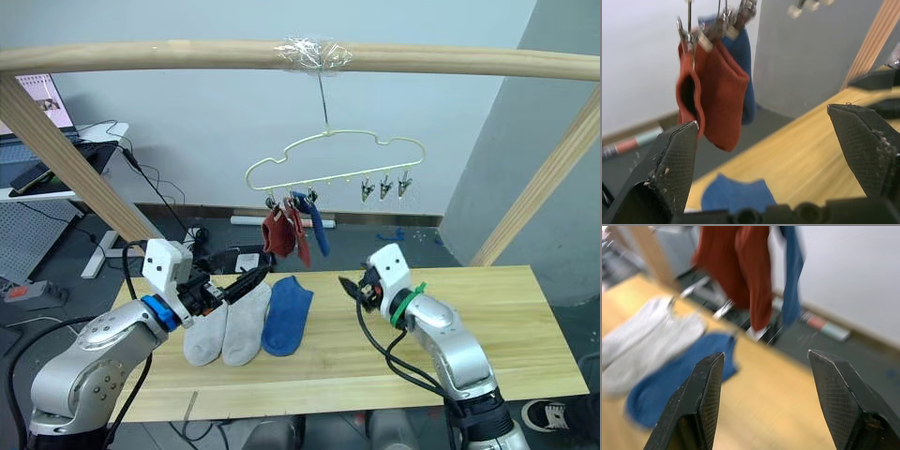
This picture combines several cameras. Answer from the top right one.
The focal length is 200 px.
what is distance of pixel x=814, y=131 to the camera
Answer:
roughly 0.399 metres
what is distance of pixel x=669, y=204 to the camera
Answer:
roughly 0.068 metres
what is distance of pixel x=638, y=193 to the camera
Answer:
roughly 0.061 metres
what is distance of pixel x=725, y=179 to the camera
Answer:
roughly 0.297 metres
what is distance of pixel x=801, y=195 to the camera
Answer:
roughly 0.304 metres
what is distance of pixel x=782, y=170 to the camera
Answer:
roughly 0.330 metres
